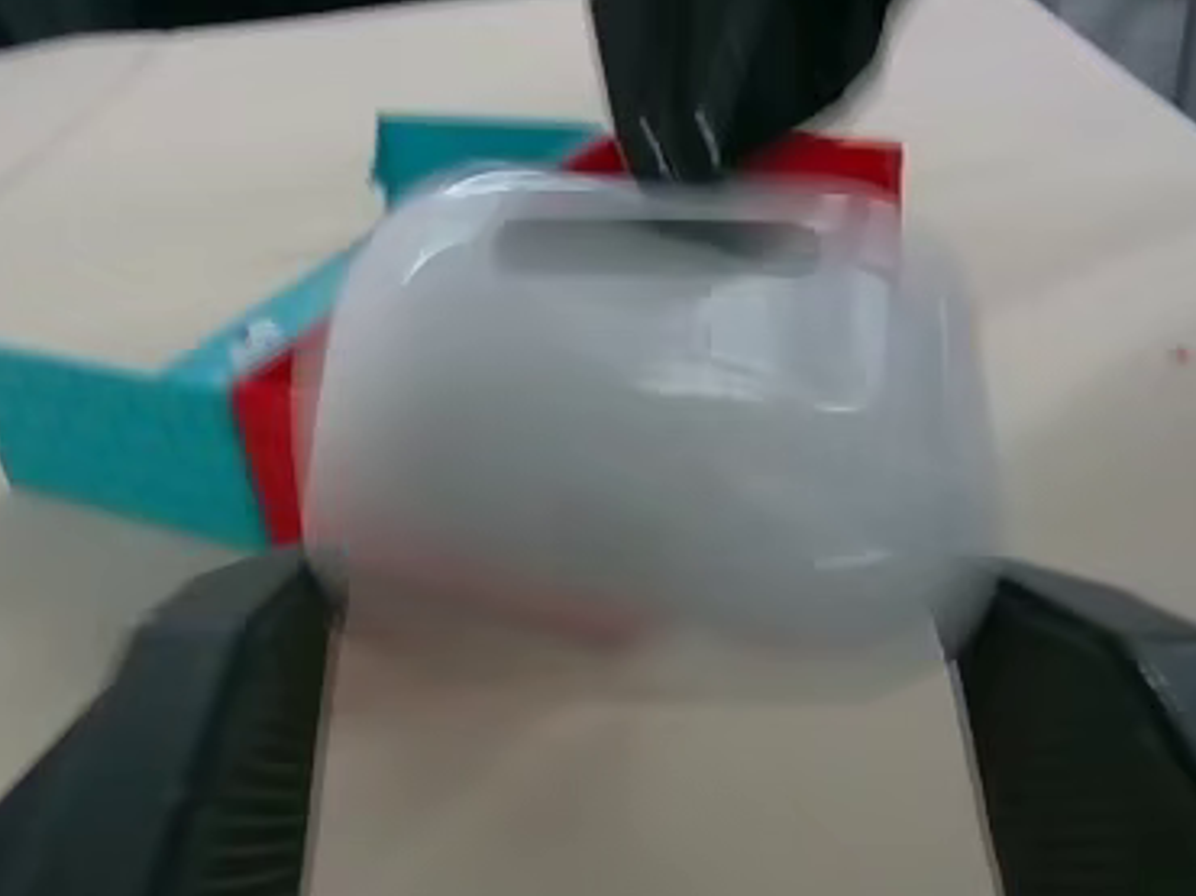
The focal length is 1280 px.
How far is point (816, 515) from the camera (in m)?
0.090
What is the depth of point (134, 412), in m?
0.240
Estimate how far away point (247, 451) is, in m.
0.227
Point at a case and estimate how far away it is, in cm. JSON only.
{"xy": [651, 428], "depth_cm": 9.2}
